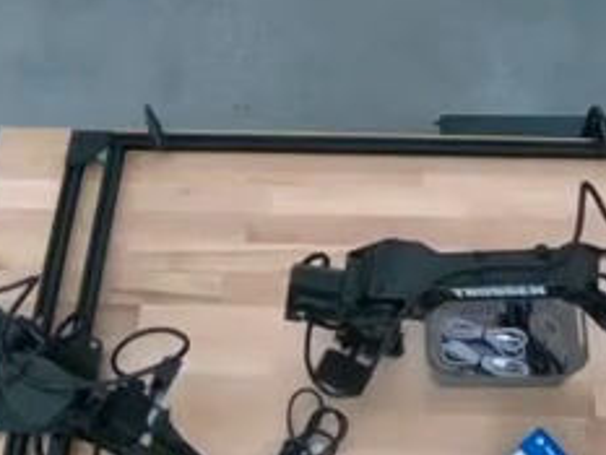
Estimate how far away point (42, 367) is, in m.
0.794
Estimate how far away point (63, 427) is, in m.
0.868
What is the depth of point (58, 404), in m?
0.791
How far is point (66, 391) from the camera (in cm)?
79.5
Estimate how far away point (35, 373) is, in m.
0.792
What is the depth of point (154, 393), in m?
0.921
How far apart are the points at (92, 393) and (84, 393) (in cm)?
0.8
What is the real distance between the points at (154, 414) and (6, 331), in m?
0.175
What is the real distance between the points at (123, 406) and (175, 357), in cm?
10.4
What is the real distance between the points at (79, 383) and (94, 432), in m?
0.059
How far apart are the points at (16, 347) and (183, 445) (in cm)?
20.1
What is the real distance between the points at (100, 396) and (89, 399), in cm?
1.1
